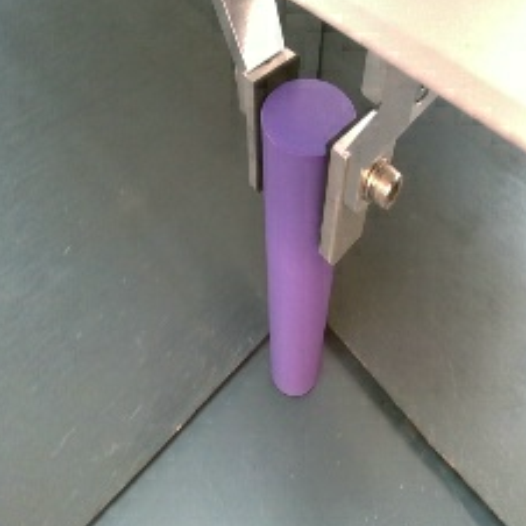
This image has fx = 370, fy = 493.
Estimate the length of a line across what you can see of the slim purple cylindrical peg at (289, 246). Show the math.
Real size ≈ 14.4 cm
Edges: (272, 375), (312, 80)
Size in pixels = √((312 - 272)² + (375 - 80)²) = 298 px
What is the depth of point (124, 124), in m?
0.198
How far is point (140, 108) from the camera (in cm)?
20.1
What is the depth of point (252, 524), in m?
0.205
